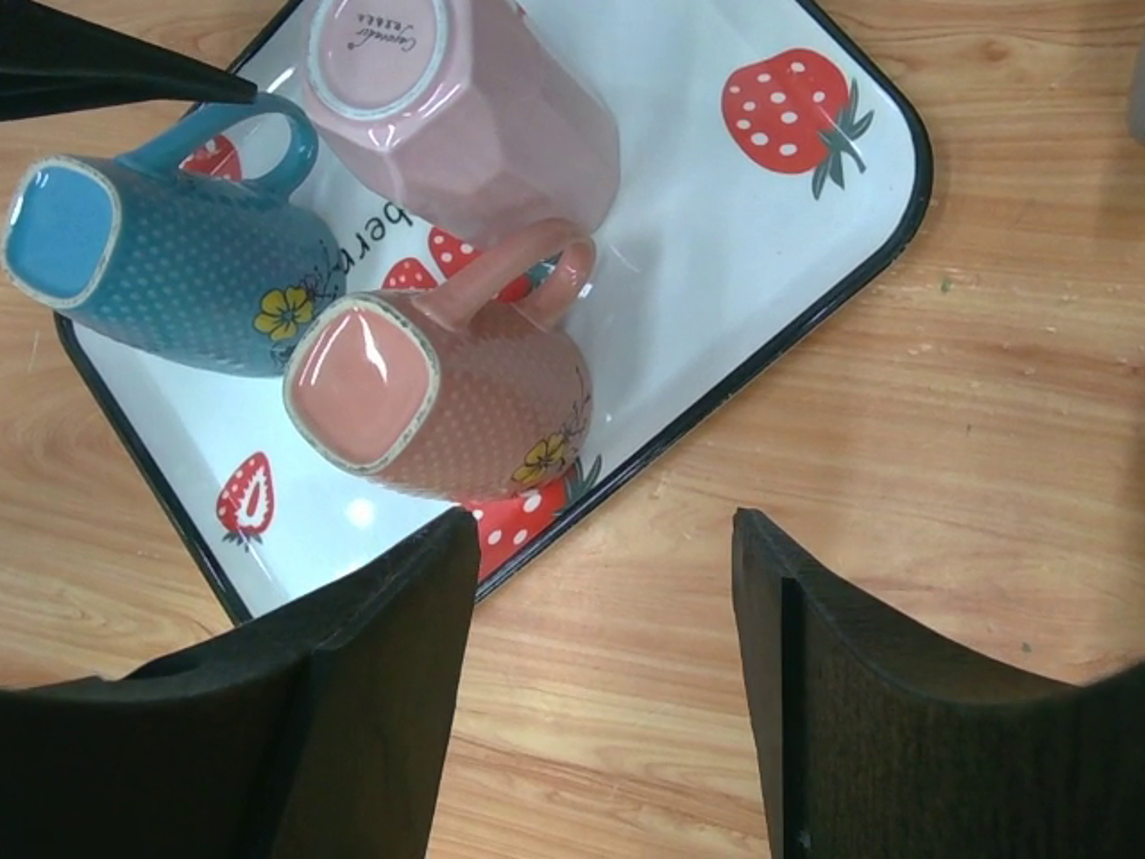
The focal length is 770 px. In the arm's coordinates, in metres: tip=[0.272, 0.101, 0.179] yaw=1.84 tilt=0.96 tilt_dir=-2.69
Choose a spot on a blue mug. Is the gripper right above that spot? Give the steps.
Blue mug: at (179, 258)
Going straight down, the gripper lands at: (724, 502)
Gap right in the picture: about -0.182 m
Gap up in the picture: about 0.086 m
Picture right, in the arm's axes = (cos(yaw), sin(yaw)) = (cos(1.84), sin(1.84)) = (-0.266, 0.964)
Picture up, in the arm's axes = (-sin(yaw), cos(yaw)) = (-0.964, -0.266)
Move = gap right * picture right + gap up * picture up = -0.182 * (-0.266, 0.964) + 0.086 * (-0.964, -0.266) = (-0.034, -0.198) m
Goal = tip + move = (0.272, 0.101) + (-0.034, -0.198) = (0.238, -0.097) m
Length of the move = sqrt((-0.034)^2 + (-0.198)^2) = 0.201 m
Lined up (within 0.02 m)? 0.201 >= 0.02, so no
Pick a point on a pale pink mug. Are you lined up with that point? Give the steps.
Pale pink mug: at (437, 389)
Going straight down, the gripper lands at: (724, 502)
Gap right in the picture: about -0.068 m
Gap up in the picture: about 0.034 m
Picture right, in the arm's axes = (cos(yaw), sin(yaw)) = (cos(1.84), sin(1.84)) = (-0.266, 0.964)
Picture up, in the arm's axes = (-sin(yaw), cos(yaw)) = (-0.964, -0.266)
Move = gap right * picture right + gap up * picture up = -0.068 * (-0.266, 0.964) + 0.034 * (-0.964, -0.266) = (-0.015, -0.075) m
Goal = tip + move = (0.272, 0.101) + (-0.015, -0.075) = (0.257, 0.026) m
Length of the move = sqrt((-0.015)^2 + (-0.075)^2) = 0.076 m
Lined up (within 0.02 m)? 0.076 >= 0.02, so no
